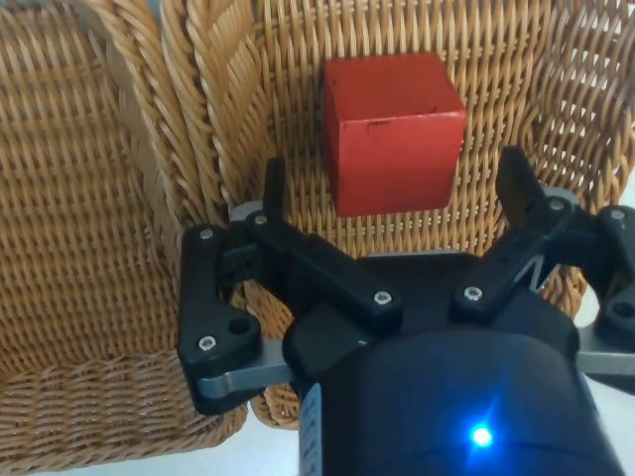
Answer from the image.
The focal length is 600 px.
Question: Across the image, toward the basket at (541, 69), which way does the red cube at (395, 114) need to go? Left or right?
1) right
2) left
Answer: 1) right

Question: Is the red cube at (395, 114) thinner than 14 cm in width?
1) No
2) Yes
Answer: 2) Yes

